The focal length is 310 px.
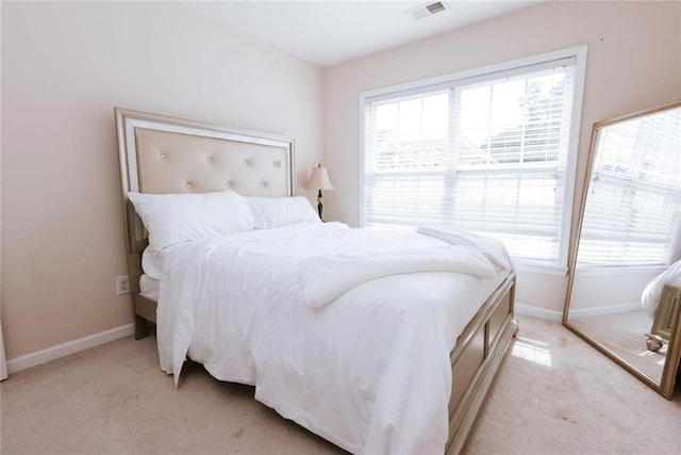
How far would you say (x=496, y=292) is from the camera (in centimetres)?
168

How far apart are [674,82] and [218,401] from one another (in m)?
3.33

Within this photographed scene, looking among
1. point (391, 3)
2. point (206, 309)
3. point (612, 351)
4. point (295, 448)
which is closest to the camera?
point (295, 448)

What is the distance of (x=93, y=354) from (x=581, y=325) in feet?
11.0

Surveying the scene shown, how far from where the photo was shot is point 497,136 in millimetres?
2693

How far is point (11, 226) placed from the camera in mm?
1711

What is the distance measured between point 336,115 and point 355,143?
1.41 ft

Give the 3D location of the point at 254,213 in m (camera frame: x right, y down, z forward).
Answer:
(-0.70, -0.11, 2.55)

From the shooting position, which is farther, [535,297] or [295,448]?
[535,297]

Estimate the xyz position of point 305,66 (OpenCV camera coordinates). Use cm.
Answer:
(-38, -178, 345)

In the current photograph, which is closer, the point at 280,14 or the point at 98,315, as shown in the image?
the point at 98,315

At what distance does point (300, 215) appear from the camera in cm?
284

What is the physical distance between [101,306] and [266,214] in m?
1.28

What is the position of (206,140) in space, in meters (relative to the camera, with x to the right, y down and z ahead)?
(-1.06, -0.69, 2.46)

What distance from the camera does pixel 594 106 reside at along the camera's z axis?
229cm

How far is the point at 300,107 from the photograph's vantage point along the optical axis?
3439mm

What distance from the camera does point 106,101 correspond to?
203cm

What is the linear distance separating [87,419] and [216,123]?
2.16 metres

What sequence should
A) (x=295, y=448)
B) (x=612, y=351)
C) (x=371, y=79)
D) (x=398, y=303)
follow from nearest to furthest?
(x=398, y=303) → (x=295, y=448) → (x=612, y=351) → (x=371, y=79)

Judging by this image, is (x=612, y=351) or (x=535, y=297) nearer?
(x=612, y=351)

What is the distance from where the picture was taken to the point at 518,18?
8.20 feet

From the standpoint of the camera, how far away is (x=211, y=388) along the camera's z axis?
163cm

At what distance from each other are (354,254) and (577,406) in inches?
51.6
